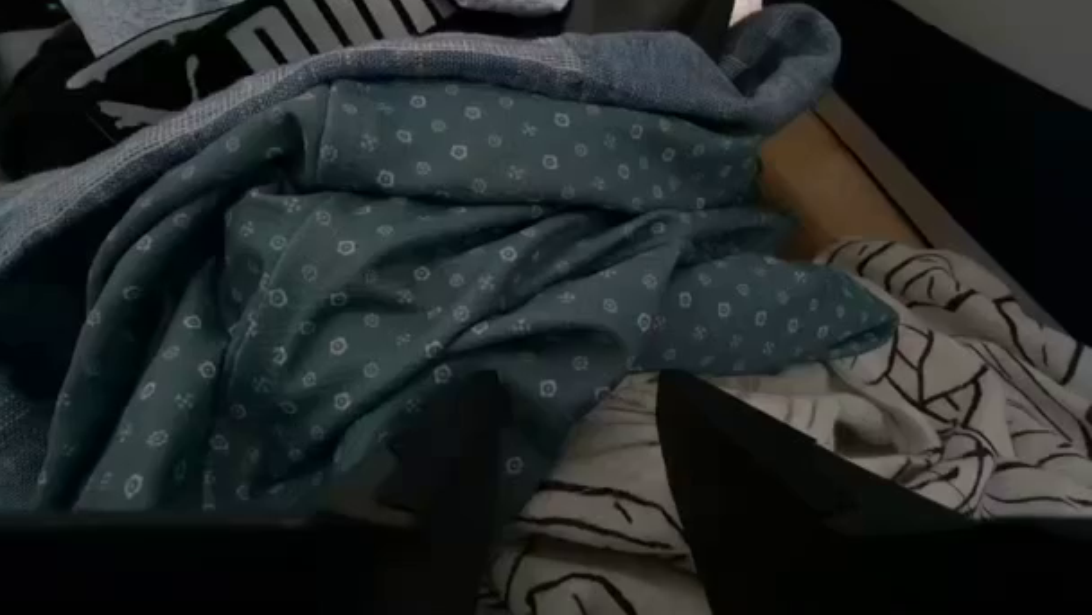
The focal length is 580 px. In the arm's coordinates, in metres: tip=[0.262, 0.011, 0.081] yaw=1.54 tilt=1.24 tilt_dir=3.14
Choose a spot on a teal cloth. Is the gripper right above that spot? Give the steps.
Teal cloth: at (480, 238)
Going straight down, the gripper lands at: (575, 393)
Offset right in the image ≈ -0.017 m
Offset up in the image ≈ 0.024 m
Image right, in the arm's axes = (cos(yaw), sin(yaw)) = (cos(1.54), sin(1.54)) = (0.031, 1.000)
Image up, in the arm's axes = (-sin(yaw), cos(yaw)) = (-1.000, 0.031)
Move = offset right · image right + offset up · image up = -0.017 · (0.031, 1.000) + 0.024 · (-1.000, 0.031) = (-0.025, -0.016) m
Target = tip + move = (0.262, 0.011) + (-0.025, -0.016) = (0.237, -0.005) m
Length of the move = √((-0.025)² + (-0.016)²) = 0.030 m
Lined up (within 0.02 m)? 0.030 ≥ 0.02, so no
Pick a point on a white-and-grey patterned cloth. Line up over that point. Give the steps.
White-and-grey patterned cloth: at (877, 382)
Going straight down, the gripper lands at: (575, 393)
Offset right in the image ≈ 0.096 m
Offset up in the image ≈ 0.048 m
Image right, in the arm's axes = (cos(yaw), sin(yaw)) = (cos(1.54), sin(1.54)) = (0.031, 1.000)
Image up, in the arm's axes = (-sin(yaw), cos(yaw)) = (-1.000, 0.031)
Move = offset right · image right + offset up · image up = 0.096 · (0.031, 1.000) + 0.048 · (-1.000, 0.031) = (-0.045, 0.097) m
Target = tip + move = (0.262, 0.011) + (-0.045, 0.097) = (0.217, 0.108) m
Length of the move = √((-0.045)² + 0.097²) = 0.107 m
Lined up before moving (within 0.02 m)? 0.107 ≥ 0.02, so no
